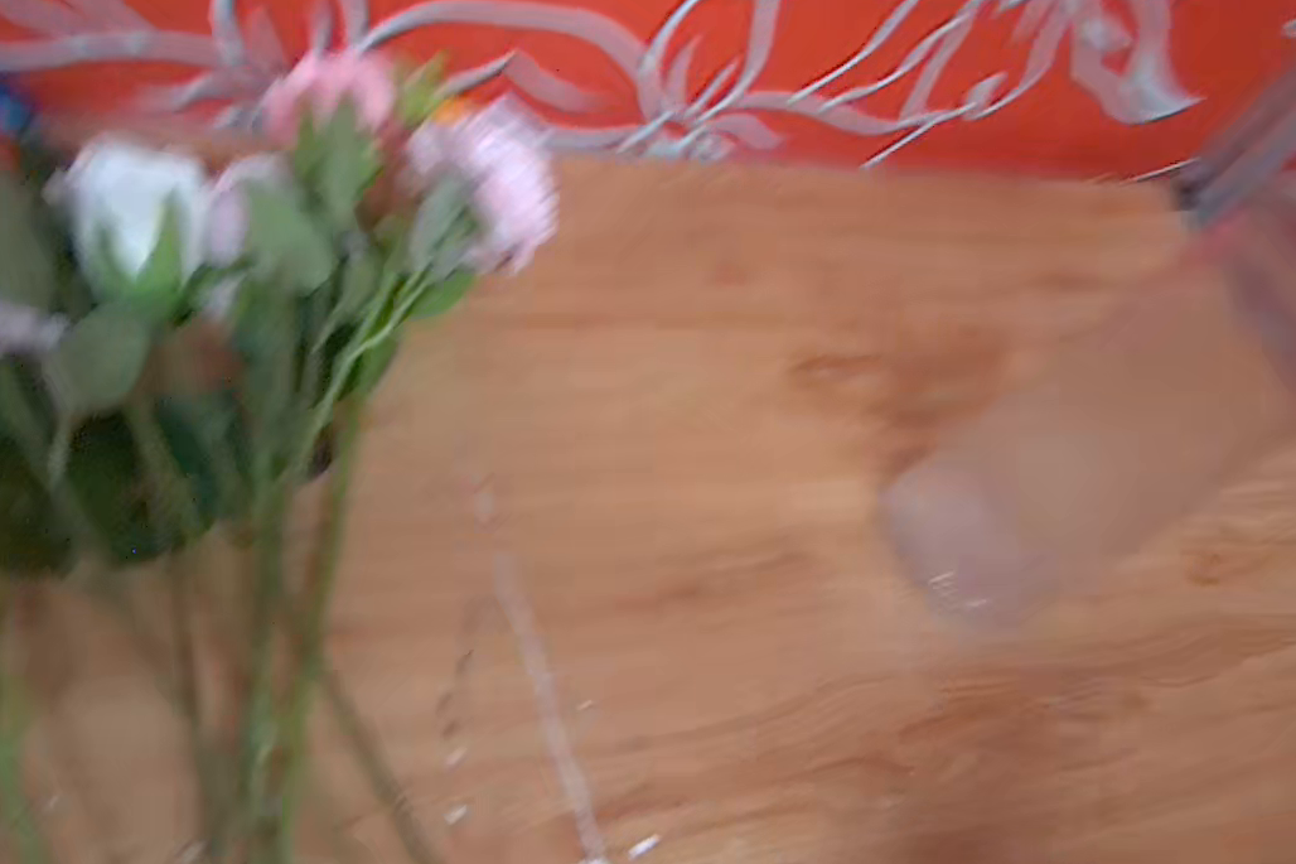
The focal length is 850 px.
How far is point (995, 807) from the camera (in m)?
0.359
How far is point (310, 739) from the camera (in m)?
0.309
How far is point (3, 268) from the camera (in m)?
0.286
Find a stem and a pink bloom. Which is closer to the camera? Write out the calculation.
Stem: at (337, 696), depth ≈ 31.9 cm
Pink bloom: at (328, 76), depth ≈ 37.7 cm
Depths: 31.9 < 37.7
Closer to the camera: stem
